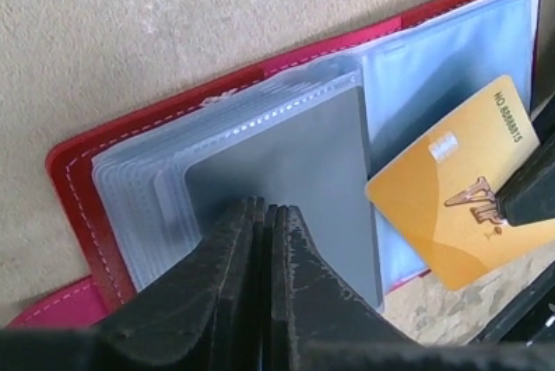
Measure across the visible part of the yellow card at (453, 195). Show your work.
Real size ≈ 4.9 cm
Edges: (394, 226), (527, 158)
Size in the image = √((527 − 394)² + (226 − 158)²) = 149 px
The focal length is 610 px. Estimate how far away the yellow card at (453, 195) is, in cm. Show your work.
Depth = focal length × real size ÷ size in the image = 610 × 4.9 ÷ 149 = 20.1 cm
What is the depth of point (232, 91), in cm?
15.7
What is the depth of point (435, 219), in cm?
19.6
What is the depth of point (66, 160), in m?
0.141
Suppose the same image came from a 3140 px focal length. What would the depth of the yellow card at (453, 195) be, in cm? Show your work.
Depth = focal length × real size ÷ size in the image = 3140 × 4.9 ÷ 149 = 103.3 cm
